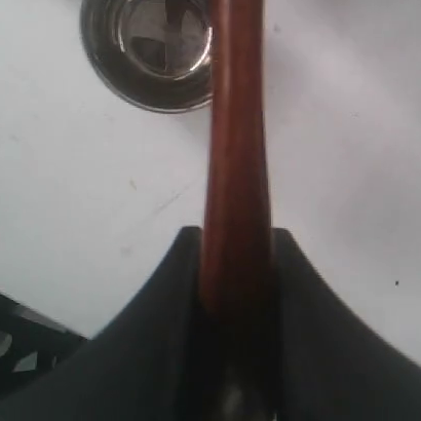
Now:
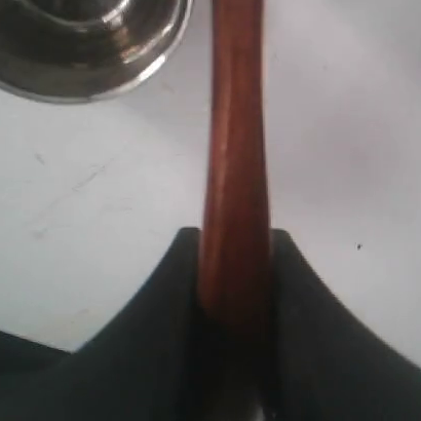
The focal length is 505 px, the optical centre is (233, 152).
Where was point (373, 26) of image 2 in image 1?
[394, 107]
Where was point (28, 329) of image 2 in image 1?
hidden
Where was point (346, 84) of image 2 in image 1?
[375, 153]
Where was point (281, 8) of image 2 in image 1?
[320, 93]
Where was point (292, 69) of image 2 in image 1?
[330, 139]
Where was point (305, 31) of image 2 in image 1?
[339, 110]
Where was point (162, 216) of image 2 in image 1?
hidden
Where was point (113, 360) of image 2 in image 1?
on the gripper
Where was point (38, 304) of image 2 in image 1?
hidden
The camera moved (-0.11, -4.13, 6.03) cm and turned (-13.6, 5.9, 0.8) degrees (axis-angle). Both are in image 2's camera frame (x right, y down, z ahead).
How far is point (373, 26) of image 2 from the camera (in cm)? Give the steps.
Same point in image 1: (394, 107)
Lens distortion: small
Without the rotation = (394, 107) rotated by (13.6, -5.9, -0.8) degrees = (343, -18)
Shift in y = -18 − 26 = -44 px
Pixels from centre = -18 − 152 = -170 px
Depth = (focal length × move down − pixels from centre × move ahead) / shift = (505 × (-4.13) − (-170) × 6.03) / (-44) = (-2085.65 − (-1025.1)) / (-44) = -1060.55 / (-44) = 24.1 cm
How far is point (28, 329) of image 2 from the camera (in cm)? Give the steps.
Same point in image 1: hidden, so can't triangulate
Depth by eye ≈ 25.5 cm
